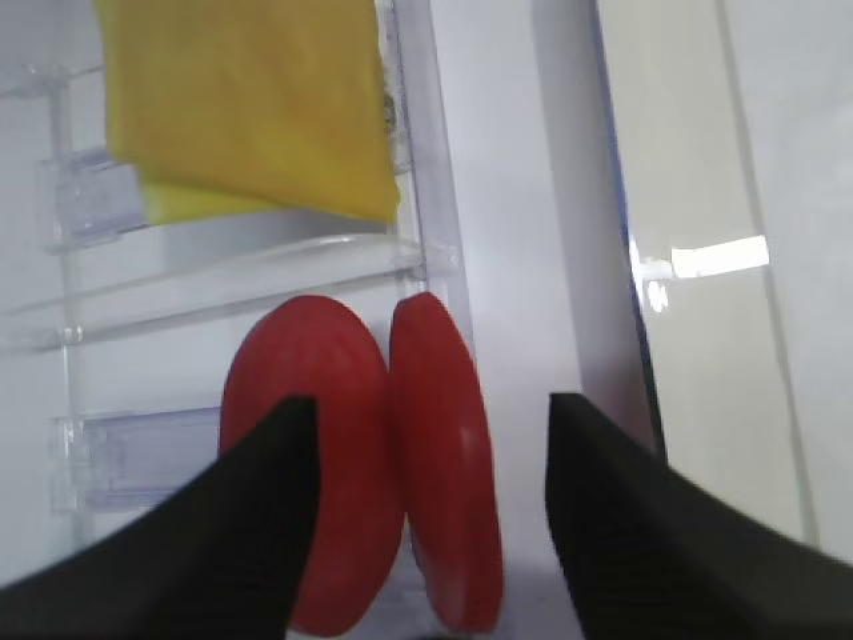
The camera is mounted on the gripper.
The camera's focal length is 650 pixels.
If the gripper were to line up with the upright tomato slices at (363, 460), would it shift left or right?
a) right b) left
b
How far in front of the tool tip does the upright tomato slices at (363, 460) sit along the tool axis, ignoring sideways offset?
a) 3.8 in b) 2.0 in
b
